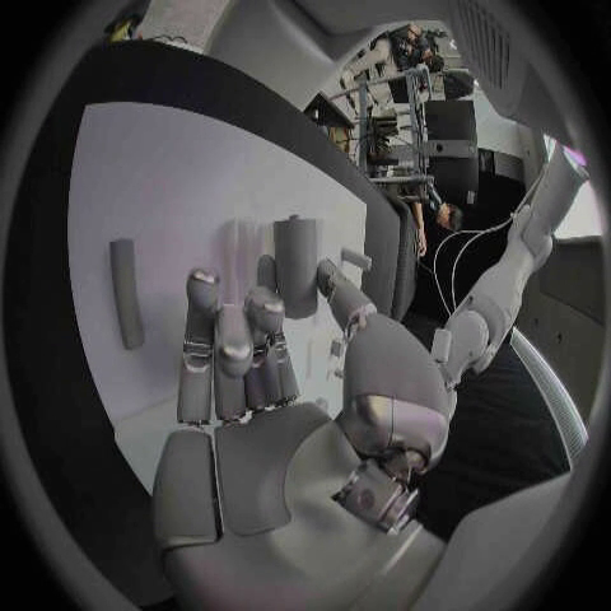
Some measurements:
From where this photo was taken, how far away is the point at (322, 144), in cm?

18.2 cm

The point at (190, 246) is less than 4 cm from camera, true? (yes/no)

No

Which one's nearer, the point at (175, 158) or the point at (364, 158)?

The point at (175, 158)

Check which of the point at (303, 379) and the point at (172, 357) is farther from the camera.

The point at (303, 379)

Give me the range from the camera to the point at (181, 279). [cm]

9.9 cm

